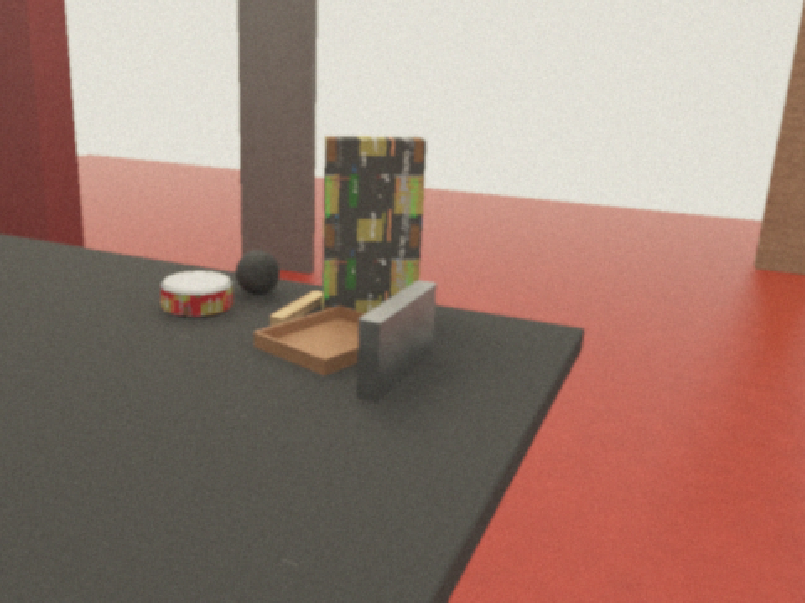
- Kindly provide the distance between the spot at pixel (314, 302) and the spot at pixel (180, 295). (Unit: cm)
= 16.2
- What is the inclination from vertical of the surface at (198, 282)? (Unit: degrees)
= 89
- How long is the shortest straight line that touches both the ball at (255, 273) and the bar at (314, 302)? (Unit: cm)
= 4.8
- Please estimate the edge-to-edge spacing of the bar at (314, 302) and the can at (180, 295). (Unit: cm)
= 6.5
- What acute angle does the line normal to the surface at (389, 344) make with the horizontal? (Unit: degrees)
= 0
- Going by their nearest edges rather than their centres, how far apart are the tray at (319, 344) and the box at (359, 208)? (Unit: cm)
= 1.2
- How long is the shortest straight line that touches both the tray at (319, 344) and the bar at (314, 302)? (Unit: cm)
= 2.4
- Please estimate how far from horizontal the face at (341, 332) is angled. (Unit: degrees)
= 0
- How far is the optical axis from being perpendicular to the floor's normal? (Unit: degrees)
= 18
